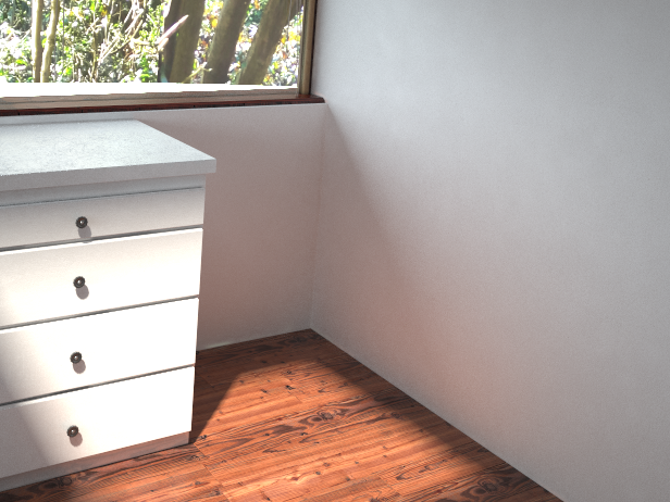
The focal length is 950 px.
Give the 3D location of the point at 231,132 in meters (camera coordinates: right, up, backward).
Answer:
(-0.37, 0.42, -3.39)

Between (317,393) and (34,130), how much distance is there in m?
1.30

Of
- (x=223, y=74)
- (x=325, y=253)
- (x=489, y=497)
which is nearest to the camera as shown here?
(x=489, y=497)

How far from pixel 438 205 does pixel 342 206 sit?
55 centimetres

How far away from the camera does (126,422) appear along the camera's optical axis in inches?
110

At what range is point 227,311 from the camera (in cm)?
362

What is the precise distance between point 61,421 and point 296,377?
99 centimetres

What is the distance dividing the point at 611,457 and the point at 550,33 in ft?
3.81

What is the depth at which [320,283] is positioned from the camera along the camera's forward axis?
3785mm

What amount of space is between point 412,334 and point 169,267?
992mm

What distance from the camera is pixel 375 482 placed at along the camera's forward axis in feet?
9.49

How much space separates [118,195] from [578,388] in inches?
54.3

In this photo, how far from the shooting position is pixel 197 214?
2.72 meters

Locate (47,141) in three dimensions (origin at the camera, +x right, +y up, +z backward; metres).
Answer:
(-0.84, 0.31, -2.74)

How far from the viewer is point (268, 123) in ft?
11.4

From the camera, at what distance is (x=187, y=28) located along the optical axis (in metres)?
3.30

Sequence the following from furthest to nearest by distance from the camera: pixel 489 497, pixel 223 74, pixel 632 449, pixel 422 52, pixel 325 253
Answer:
pixel 325 253 → pixel 223 74 → pixel 422 52 → pixel 489 497 → pixel 632 449

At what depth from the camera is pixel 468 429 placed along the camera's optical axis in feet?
10.5

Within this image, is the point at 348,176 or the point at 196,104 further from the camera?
the point at 348,176

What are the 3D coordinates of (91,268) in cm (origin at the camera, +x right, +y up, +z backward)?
(-65, -5, -259)

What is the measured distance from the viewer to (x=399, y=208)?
10.9 ft

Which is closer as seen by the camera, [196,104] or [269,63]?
[196,104]

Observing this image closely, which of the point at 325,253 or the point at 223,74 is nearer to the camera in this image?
the point at 223,74
